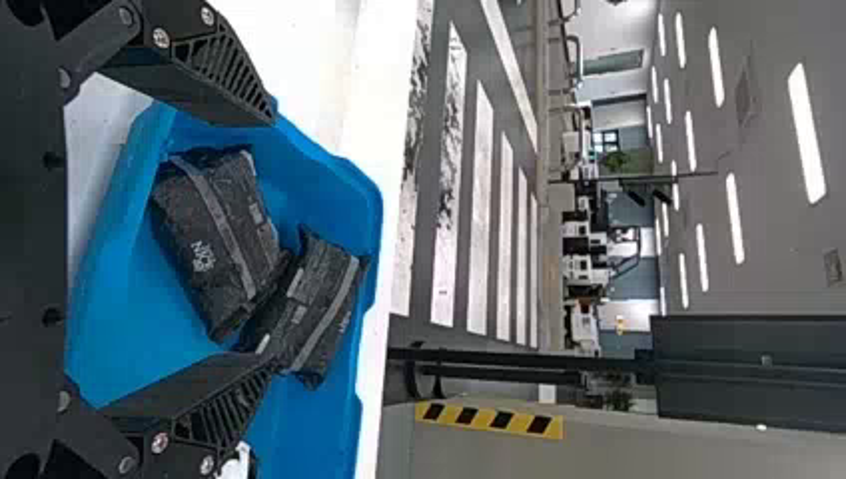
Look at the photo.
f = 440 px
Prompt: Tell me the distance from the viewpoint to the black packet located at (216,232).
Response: Roughly 289 mm.

